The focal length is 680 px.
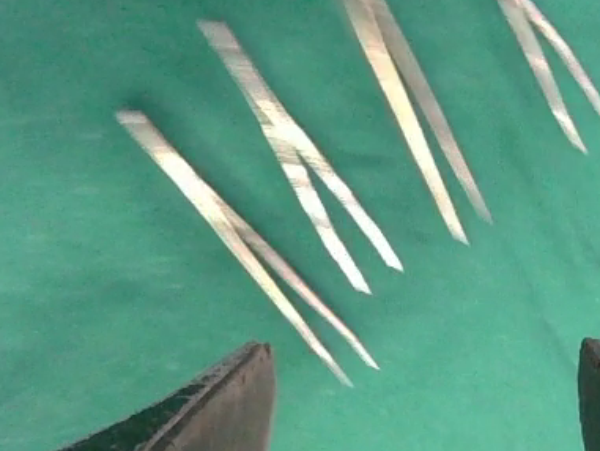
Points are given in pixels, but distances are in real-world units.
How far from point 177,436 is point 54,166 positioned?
11.4 cm

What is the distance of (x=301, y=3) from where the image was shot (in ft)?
0.64

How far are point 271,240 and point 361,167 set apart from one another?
3.6 centimetres

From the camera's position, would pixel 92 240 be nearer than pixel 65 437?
Yes

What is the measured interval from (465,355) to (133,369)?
0.420ft

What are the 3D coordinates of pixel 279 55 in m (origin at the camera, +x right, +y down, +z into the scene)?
(-0.005, -0.047, 0.198)

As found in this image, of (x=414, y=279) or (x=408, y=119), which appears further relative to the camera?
(x=414, y=279)

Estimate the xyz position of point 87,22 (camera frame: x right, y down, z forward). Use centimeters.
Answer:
(-5.0, -4.8, 18.0)

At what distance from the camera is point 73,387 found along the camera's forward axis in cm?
21.7

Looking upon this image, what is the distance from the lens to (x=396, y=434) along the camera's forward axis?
0.27 metres

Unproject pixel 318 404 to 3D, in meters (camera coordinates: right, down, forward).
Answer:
(0.008, 0.067, 0.253)

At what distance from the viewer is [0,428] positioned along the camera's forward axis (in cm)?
21.4

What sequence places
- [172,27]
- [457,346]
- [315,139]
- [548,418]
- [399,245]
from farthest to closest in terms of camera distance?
[548,418] > [457,346] > [399,245] > [315,139] > [172,27]

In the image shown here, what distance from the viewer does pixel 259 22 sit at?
193 mm

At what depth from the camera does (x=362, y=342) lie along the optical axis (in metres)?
0.25

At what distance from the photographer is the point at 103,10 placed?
180mm

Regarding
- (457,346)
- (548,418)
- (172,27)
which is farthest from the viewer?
(548,418)

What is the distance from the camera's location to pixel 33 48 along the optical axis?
179mm

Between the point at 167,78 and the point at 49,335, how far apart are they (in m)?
0.08

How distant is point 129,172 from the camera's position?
0.648 ft

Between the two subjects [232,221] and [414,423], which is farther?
[414,423]

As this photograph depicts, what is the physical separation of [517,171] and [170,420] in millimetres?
178
